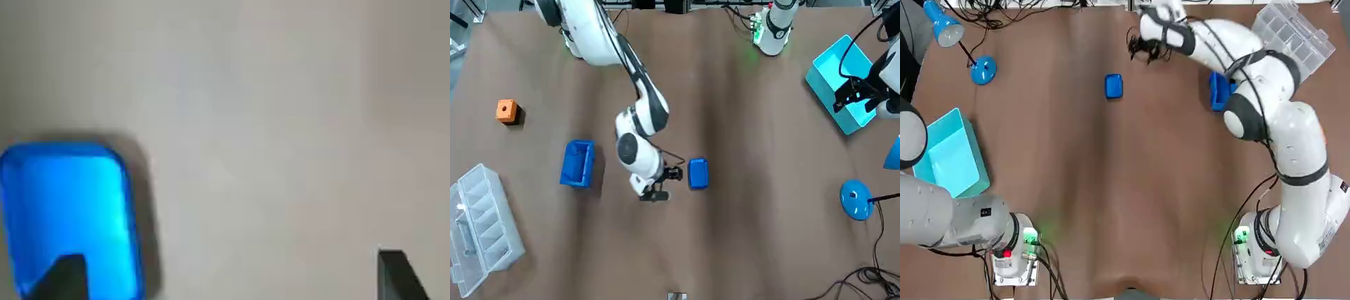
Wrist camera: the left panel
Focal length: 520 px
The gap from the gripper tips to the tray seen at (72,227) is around 18.5 centimetres.
